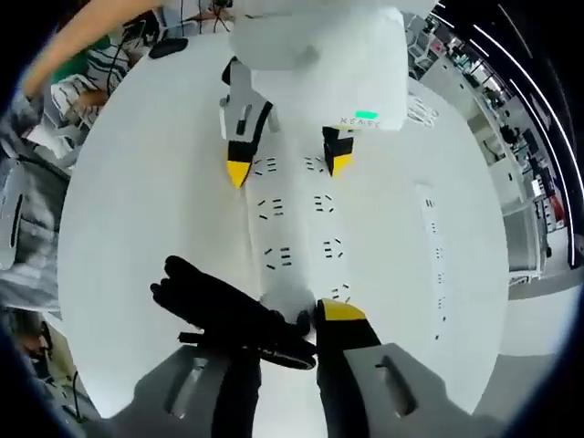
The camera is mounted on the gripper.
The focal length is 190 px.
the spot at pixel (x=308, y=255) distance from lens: 17.1 centimeters
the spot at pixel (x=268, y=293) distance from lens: 15.8 centimeters
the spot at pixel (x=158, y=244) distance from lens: 17.1 centimeters
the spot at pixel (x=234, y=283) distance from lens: 18.0 centimeters
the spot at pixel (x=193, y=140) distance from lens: 20.9 centimeters
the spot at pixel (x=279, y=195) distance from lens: 18.2 centimeters
